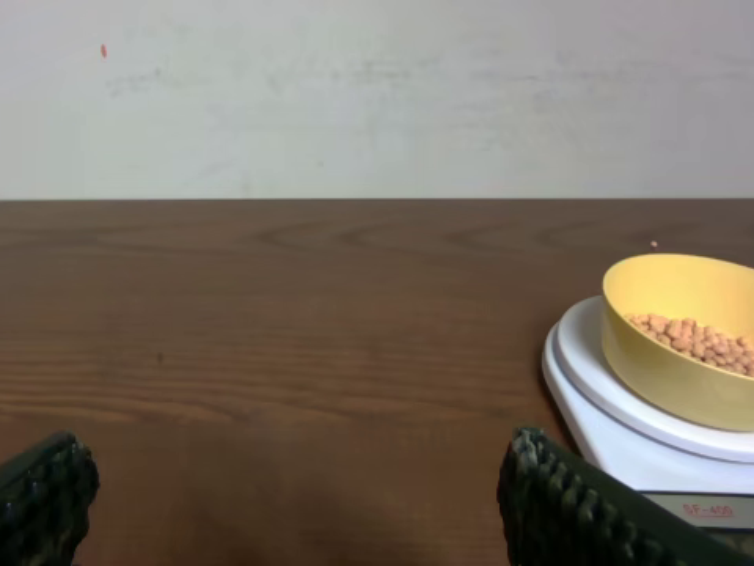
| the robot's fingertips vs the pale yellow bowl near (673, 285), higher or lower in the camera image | lower |
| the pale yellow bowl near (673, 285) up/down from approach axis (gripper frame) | down 7.3 centimeters |
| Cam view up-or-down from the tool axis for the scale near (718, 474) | down |
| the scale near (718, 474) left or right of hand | right |
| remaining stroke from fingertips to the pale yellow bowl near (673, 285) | 22.4 centimeters |
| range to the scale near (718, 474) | 25.9 centimeters |
